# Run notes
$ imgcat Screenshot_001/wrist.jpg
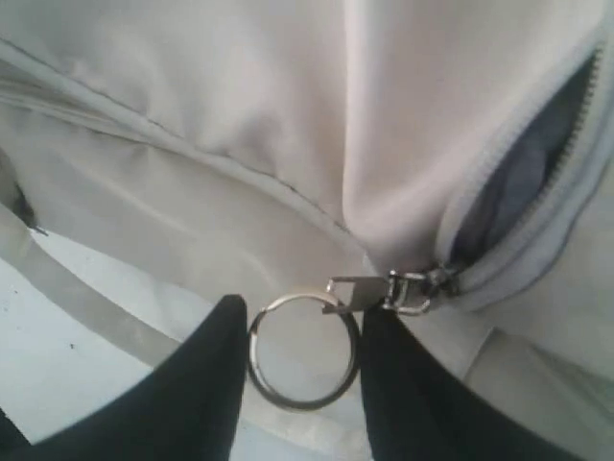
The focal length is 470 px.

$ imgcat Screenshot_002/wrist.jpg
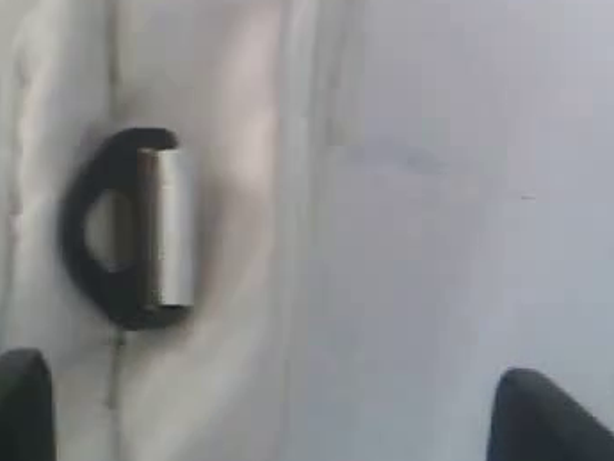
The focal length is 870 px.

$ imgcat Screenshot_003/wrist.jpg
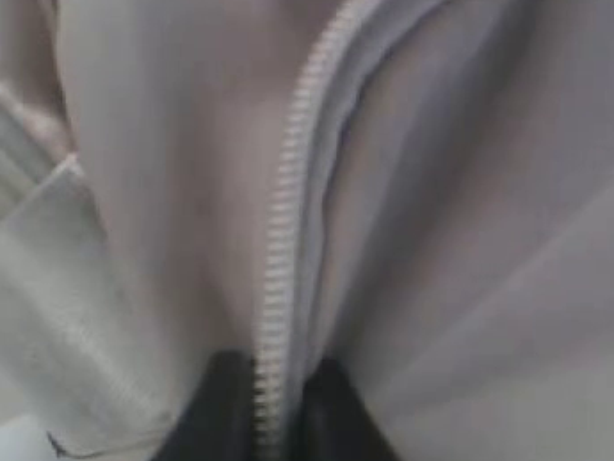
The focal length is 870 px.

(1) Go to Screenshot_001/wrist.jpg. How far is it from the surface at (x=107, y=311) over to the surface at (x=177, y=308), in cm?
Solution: roughly 5.3 centimetres
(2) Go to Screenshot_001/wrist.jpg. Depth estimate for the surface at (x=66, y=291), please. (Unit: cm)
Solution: 31.6 centimetres.
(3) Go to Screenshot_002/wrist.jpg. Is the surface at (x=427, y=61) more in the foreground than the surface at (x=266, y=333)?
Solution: No.
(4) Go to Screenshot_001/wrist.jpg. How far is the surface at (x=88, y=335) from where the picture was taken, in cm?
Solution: Depth: 30.7 centimetres.
